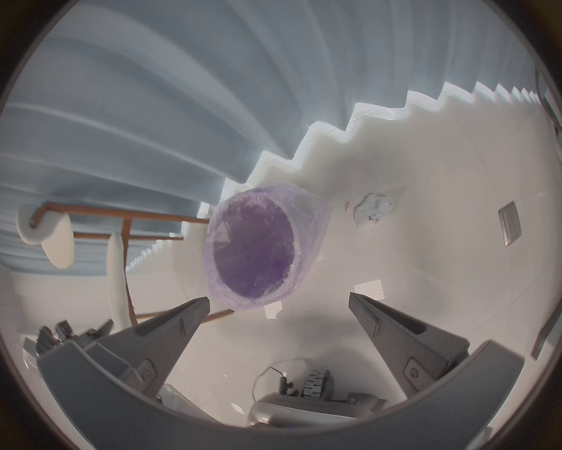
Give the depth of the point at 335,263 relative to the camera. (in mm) 454
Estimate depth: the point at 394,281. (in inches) 14
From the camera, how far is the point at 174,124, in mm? 294
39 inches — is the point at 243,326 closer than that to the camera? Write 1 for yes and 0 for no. 1
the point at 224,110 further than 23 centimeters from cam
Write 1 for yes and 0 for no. 1
